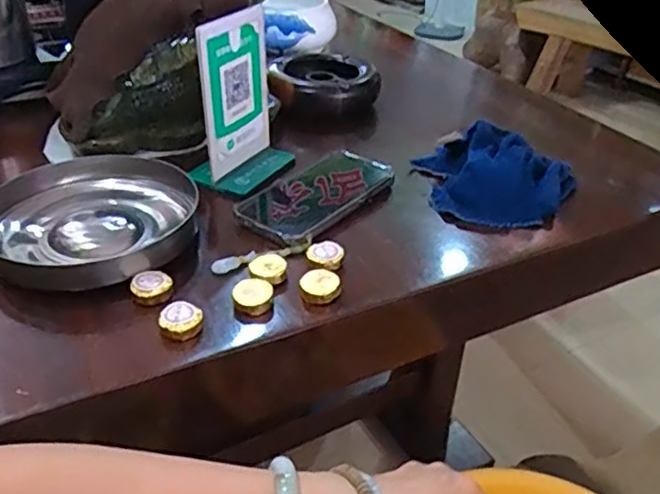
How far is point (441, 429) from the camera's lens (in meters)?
1.25

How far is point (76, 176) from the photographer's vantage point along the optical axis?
0.61m

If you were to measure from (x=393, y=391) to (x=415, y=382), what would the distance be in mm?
45

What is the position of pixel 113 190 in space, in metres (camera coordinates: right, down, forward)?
(-0.213, -0.056, 0.617)

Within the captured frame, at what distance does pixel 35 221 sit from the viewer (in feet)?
1.87

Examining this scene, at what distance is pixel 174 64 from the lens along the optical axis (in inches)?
26.32

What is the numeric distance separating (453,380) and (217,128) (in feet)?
2.56

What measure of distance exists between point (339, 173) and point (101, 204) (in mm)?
263

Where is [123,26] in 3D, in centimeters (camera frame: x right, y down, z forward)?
(-22.3, -23.9, 67.9)

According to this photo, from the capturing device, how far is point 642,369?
1.48m

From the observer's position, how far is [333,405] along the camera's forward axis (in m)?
1.09

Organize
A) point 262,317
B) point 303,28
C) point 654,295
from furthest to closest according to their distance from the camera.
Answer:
point 654,295
point 303,28
point 262,317

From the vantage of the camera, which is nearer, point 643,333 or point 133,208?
point 133,208

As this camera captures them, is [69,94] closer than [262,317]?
No

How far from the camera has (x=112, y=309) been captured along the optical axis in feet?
1.61

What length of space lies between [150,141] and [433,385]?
760 millimetres

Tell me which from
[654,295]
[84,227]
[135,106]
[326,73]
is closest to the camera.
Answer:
[84,227]

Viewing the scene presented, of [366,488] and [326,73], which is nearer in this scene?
[366,488]

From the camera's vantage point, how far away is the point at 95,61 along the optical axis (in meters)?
0.67

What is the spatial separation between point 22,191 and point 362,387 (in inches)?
27.15

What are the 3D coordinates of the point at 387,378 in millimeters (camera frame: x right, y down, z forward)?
(102, 233, 1114)

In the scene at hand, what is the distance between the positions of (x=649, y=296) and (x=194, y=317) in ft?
5.36

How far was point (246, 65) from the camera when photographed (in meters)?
0.62
